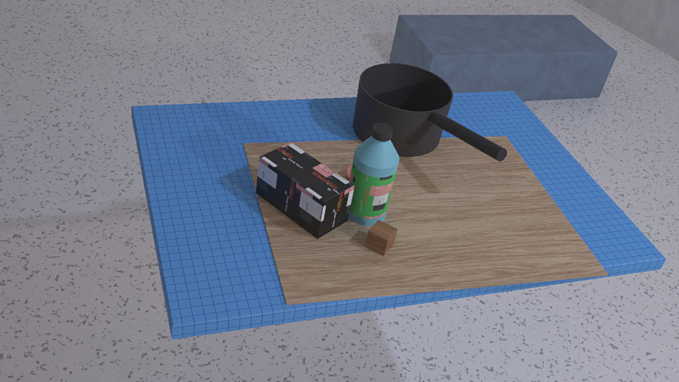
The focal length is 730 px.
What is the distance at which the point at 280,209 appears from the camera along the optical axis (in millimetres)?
1129

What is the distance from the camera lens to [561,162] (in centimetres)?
136.8

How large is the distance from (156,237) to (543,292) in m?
1.300

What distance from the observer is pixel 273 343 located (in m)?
1.749

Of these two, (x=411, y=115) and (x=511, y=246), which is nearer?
(x=511, y=246)

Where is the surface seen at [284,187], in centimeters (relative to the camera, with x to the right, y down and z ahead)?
(-8.3, -0.5, 110.1)

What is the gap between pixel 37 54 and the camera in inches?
103.24

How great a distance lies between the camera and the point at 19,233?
1913 millimetres

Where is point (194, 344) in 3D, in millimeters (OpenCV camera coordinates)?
(-339, 359, 1713)

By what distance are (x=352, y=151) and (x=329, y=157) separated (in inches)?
1.90

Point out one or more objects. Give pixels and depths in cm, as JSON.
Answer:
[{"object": "box", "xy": [304, 189], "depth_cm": 107.1}, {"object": "block", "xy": [380, 237], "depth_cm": 107.2}, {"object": "bottle", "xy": [373, 176], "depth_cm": 107.8}, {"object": "pot", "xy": [412, 97], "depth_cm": 140.6}]

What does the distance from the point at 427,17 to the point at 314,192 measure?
1.960 meters

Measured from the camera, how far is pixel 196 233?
42.18 inches

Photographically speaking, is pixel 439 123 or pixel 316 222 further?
pixel 439 123

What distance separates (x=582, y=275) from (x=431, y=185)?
0.285 meters

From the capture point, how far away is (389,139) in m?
1.065

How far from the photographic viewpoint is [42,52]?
2.635 m

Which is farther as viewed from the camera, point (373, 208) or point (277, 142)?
point (277, 142)
